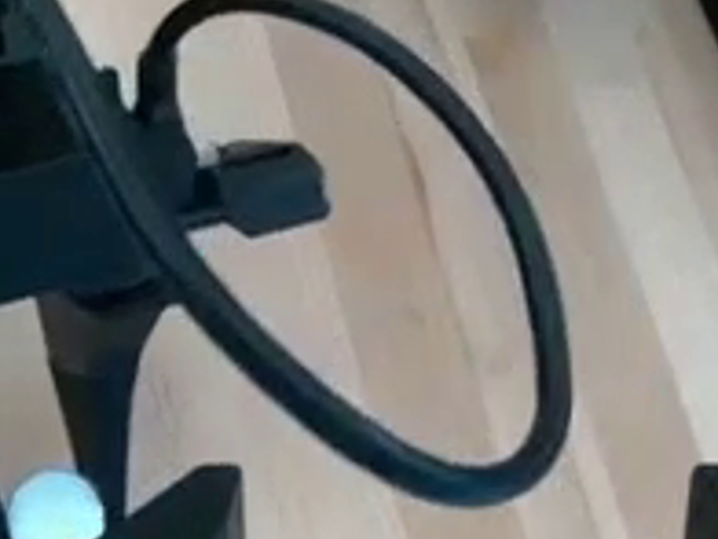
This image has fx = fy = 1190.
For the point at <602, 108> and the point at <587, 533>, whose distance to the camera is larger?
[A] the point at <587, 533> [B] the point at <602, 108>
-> [B] the point at <602, 108>
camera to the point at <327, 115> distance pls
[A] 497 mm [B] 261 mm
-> [A] 497 mm
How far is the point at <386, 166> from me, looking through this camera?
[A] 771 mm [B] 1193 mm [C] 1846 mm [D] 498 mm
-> [D] 498 mm
